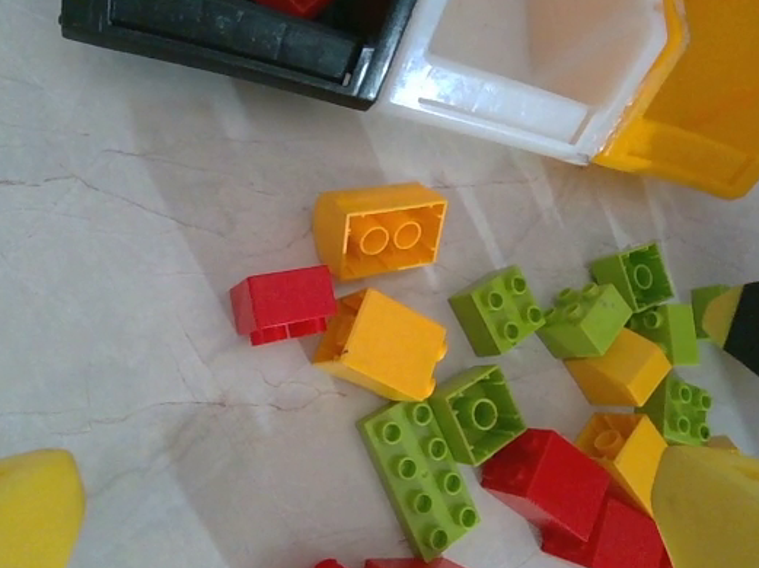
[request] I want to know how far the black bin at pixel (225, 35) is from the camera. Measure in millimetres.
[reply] 211 millimetres.
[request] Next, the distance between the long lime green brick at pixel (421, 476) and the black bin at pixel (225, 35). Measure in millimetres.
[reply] 191 millimetres.
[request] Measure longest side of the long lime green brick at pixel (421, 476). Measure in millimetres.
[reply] 62 millimetres.
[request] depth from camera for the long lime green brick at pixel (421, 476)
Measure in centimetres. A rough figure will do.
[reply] 24 centimetres.
